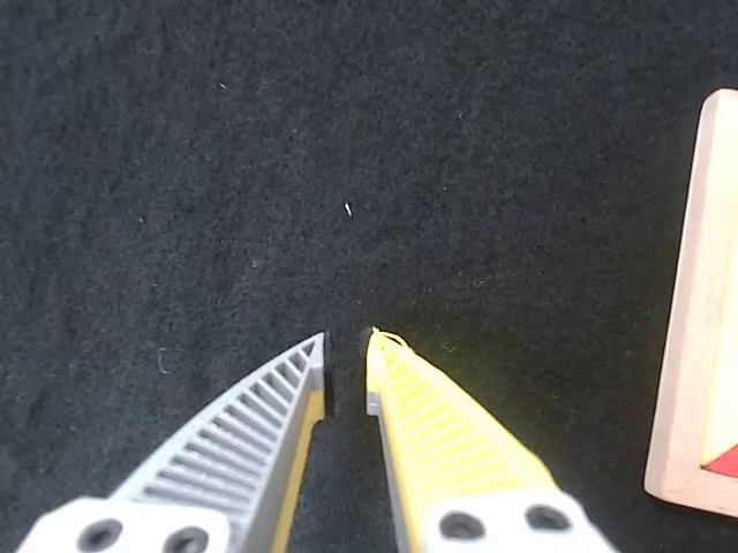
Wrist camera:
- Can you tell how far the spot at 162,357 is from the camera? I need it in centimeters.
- 15.7 centimeters
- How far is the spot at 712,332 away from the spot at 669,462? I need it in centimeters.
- 3.9 centimeters
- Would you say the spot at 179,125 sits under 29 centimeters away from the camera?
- yes
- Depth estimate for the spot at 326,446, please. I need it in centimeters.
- 15.4 centimeters
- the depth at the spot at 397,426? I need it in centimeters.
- 10.3 centimeters
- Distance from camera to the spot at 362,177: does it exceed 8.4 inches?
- no
